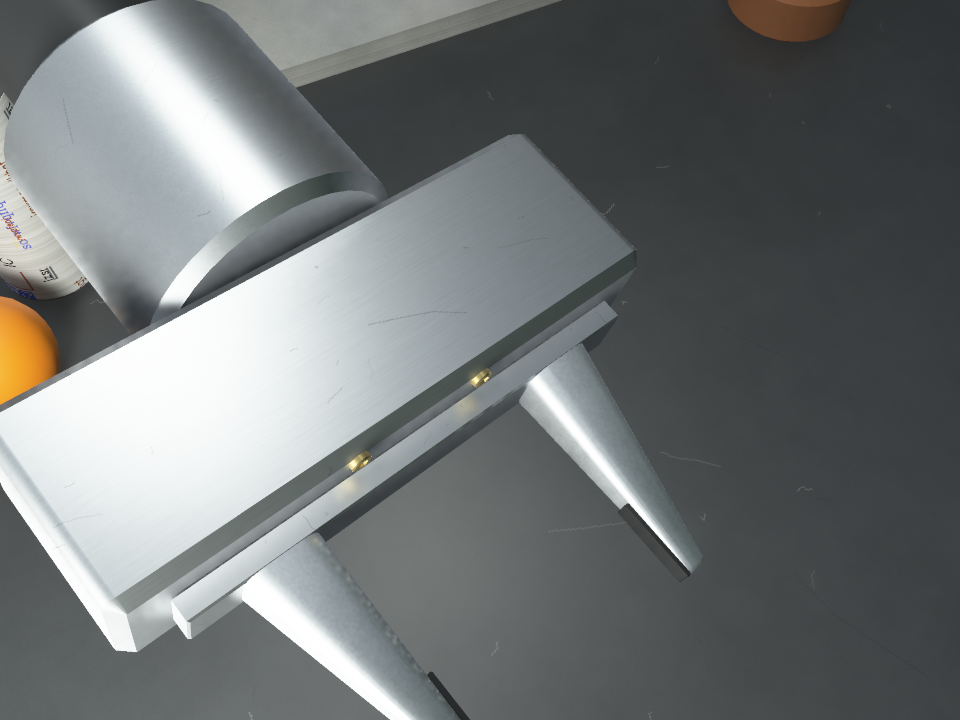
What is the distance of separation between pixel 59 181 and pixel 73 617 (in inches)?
11.04

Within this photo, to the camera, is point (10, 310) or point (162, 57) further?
point (10, 310)

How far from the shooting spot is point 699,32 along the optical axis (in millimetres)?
608

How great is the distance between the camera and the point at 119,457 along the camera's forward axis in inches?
7.15

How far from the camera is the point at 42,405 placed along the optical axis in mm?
183

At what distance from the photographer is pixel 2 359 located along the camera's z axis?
43.3cm

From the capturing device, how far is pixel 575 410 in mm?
223

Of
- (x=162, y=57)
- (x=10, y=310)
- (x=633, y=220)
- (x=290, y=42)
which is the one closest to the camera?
(x=162, y=57)

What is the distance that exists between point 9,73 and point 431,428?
0.133 m

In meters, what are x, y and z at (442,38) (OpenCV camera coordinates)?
(-0.023, -0.199, 0.601)

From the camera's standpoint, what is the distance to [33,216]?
17.76 inches

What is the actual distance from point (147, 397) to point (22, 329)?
0.293 meters

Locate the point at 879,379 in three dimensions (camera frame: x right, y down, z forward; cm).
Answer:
(20.3, 1.0, 49.1)

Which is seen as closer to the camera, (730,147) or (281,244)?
(281,244)

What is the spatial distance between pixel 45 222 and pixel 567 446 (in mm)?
133

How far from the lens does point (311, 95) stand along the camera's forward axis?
1.897 ft

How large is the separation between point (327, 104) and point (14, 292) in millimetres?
204

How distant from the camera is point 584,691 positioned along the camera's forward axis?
16.39 inches

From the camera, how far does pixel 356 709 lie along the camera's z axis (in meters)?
0.412

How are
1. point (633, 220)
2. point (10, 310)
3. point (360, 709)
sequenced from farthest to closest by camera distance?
point (633, 220), point (10, 310), point (360, 709)

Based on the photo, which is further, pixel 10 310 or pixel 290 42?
pixel 290 42

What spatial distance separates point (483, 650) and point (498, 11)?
388 millimetres

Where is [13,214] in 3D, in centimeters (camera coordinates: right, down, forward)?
(-21.3, -6.7, 44.3)
